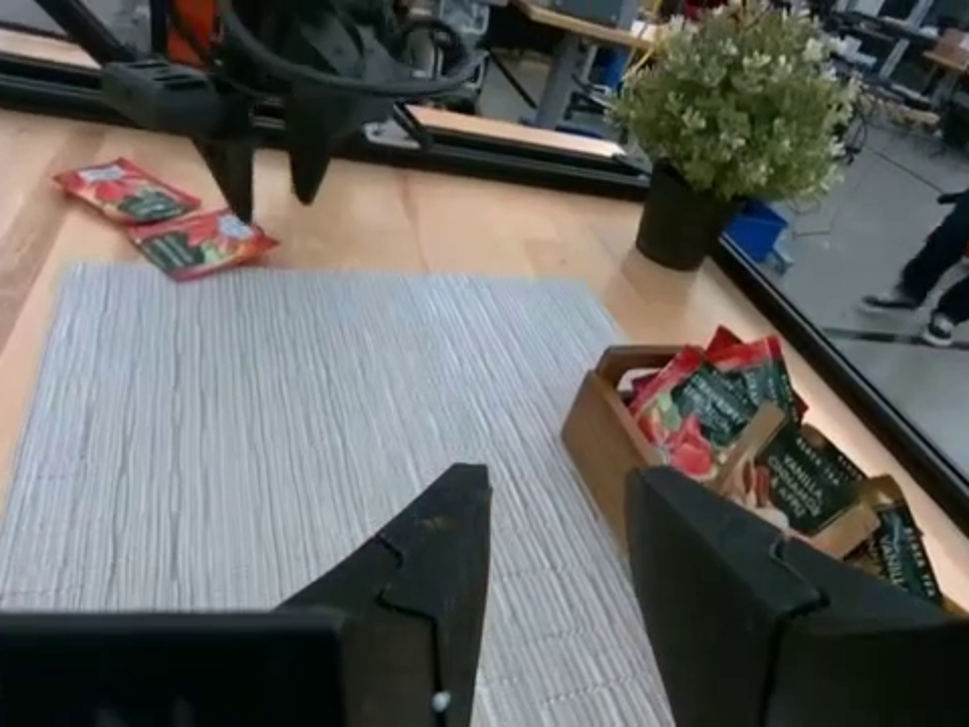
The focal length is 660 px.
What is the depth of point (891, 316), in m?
2.648
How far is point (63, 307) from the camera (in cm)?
35.3
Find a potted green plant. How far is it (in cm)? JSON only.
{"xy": [735, 110], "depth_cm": 47.9}
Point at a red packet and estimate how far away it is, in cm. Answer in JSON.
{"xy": [200, 243], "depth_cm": 42.7}
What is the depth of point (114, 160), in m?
0.479
